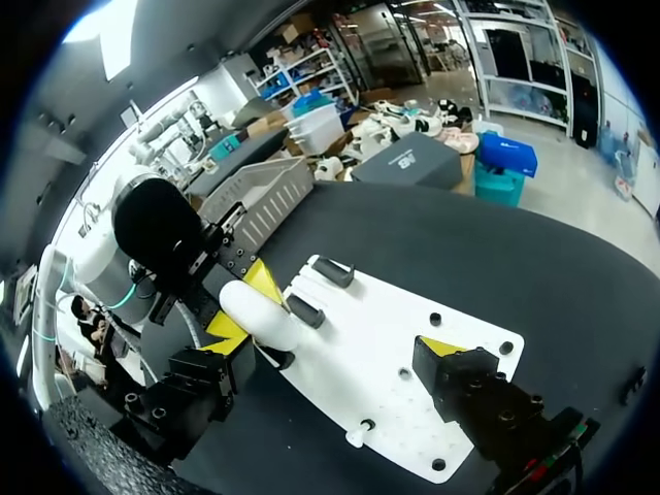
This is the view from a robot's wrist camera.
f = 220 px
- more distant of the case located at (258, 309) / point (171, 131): point (171, 131)
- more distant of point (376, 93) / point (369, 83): point (369, 83)
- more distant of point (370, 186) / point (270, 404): point (370, 186)
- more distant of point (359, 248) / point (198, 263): point (359, 248)
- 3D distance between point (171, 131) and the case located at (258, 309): 2257 millimetres
